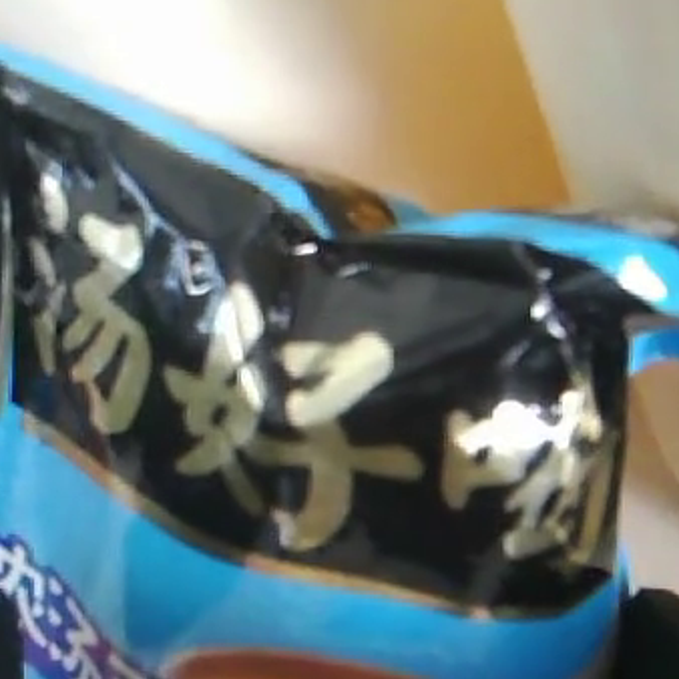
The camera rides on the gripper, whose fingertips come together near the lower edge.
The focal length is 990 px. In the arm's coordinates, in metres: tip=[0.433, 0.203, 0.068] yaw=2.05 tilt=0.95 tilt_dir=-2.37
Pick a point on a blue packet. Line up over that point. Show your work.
Blue packet: at (250, 475)
Where the gripper would land: (321, 655)
Gap right in the picture ≈ 0.005 m (as if seen from straight overhead; perspective puts the point's pixel left of the landing spot)
Gap up in the picture ≈ 0.009 m
Picture right, in the arm's axes = (cos(yaw), sin(yaw)) = (cos(2.05), sin(2.05)) = (-0.461, 0.887)
Picture up, in the arm's axes = (-sin(yaw), cos(yaw)) = (-0.887, -0.461)
Move = gap right * picture right + gap up * picture up = 0.005 * (-0.461, 0.887) + 0.009 * (-0.887, -0.461) = (-0.010, 0.000) m
New position = tip + move = (0.433, 0.203) + (-0.010, 0.000) = (0.423, 0.203) m
Distance to move = sqrt((-0.010)^2 + 0.000^2) = 0.010 m
Lined up before moving (within 0.02 m)? 0.010 < 0.02, so yes
